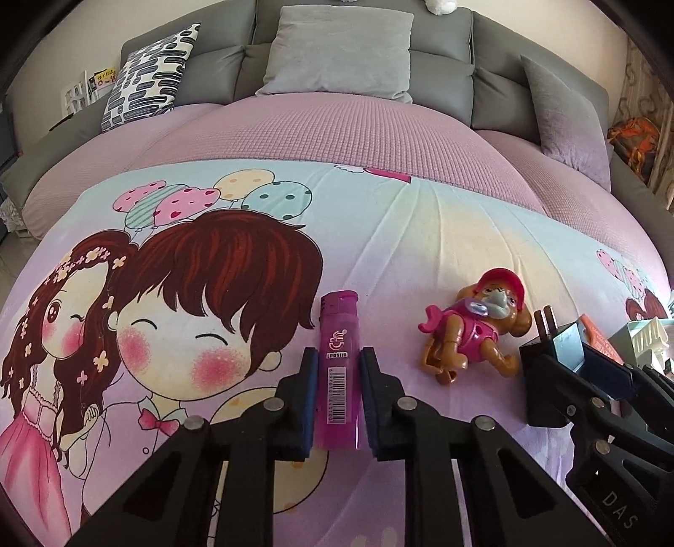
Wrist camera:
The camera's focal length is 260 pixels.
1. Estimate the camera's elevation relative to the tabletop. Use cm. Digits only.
12.2
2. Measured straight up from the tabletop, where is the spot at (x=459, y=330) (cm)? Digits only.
2.5
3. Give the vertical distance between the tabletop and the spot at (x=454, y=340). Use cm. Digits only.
2.4
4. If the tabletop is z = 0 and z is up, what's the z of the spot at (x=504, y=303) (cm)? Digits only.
3.1
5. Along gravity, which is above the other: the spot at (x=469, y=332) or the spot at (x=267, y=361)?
spot at (x=469, y=332)
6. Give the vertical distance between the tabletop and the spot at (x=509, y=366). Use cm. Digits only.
2.0
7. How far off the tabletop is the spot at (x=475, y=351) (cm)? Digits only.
1.9
